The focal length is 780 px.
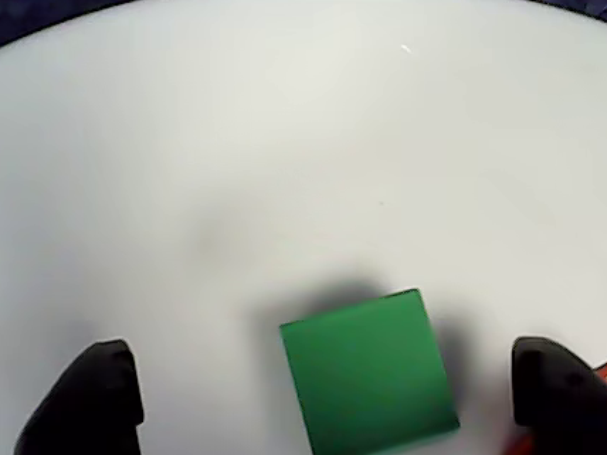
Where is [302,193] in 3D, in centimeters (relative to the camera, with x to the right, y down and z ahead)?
(0.0, -0.6, 12.9)

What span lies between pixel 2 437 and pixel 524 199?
0.10 metres

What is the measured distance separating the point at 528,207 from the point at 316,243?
3.6cm

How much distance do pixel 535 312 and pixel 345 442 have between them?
0.136ft

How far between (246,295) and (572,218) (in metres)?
0.06

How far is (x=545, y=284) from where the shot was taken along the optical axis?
12.5 cm

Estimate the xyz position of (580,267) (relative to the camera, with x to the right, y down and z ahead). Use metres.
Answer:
(0.046, 0.007, 0.125)

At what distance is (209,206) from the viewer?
0.13 m

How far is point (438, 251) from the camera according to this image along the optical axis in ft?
0.42

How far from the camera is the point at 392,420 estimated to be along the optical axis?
0.10m

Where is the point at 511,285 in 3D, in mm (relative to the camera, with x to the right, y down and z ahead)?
(34, 10, 126)

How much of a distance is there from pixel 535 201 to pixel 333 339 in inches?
1.71

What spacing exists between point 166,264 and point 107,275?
0.01 metres

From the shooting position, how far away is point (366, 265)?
12.9 cm

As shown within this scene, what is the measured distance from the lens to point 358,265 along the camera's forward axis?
5.06 inches

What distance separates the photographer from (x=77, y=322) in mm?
128

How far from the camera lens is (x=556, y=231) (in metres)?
0.13

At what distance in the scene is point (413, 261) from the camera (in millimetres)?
128
